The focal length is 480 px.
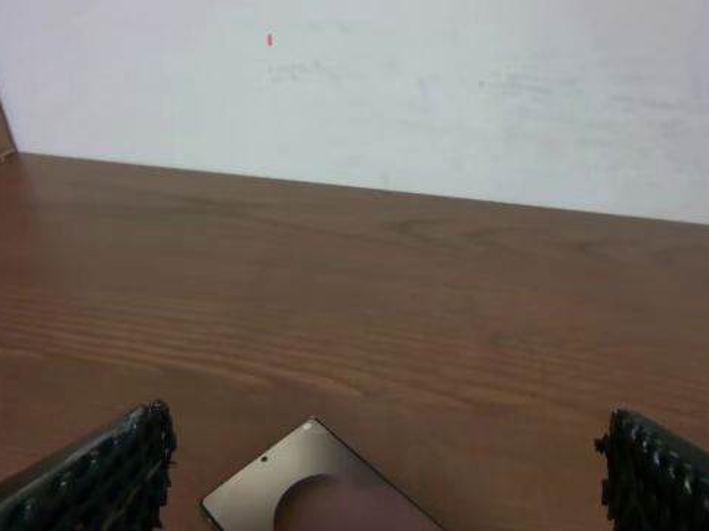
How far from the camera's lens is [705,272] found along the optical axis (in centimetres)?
47.5

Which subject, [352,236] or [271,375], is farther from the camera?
[352,236]

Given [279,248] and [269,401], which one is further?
[279,248]

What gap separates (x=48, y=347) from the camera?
0.354 metres

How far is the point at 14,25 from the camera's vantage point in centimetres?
58.1

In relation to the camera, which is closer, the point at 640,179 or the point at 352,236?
the point at 352,236

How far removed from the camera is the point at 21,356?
13.63 inches

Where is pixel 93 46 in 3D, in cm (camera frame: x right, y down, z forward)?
(-29.8, -25.3, 57.9)

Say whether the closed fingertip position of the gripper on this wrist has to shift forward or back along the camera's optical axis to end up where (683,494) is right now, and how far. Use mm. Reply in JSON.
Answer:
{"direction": "back", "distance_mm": 29}

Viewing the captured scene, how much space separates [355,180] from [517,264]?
0.241m

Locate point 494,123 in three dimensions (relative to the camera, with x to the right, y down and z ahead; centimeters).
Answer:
(16.5, -16.8, 55.3)

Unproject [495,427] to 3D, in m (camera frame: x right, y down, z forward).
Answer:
(0.091, 0.104, 0.300)

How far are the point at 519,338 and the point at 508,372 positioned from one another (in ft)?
0.142

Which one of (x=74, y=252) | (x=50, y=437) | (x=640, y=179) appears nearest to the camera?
(x=50, y=437)

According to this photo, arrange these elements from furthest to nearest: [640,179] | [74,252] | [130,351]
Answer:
1. [640,179]
2. [74,252]
3. [130,351]

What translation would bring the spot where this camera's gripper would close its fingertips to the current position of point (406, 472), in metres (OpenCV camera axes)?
(0.022, 0.085, 0.177)

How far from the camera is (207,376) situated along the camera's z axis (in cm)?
33.3

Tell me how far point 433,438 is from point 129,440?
238 mm

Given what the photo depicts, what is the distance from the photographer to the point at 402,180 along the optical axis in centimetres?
60.6

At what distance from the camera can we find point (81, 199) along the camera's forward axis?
556mm

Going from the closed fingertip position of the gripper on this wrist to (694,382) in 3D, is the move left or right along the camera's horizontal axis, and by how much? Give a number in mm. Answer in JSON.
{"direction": "right", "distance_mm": 248}

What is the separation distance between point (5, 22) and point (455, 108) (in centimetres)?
52.2

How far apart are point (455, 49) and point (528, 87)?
9.3 centimetres

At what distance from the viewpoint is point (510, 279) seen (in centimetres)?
45.0

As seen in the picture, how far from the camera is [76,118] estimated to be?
627 millimetres

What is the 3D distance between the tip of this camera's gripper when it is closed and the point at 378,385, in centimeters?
23.9

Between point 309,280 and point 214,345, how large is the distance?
0.353 feet
